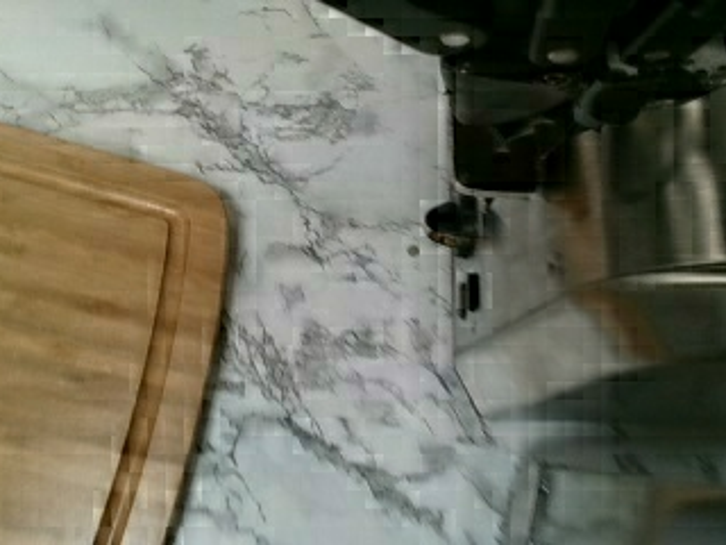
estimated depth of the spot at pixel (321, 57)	374 mm
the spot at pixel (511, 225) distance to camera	242 mm
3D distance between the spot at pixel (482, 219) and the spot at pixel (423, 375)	93 mm
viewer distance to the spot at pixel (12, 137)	325 mm
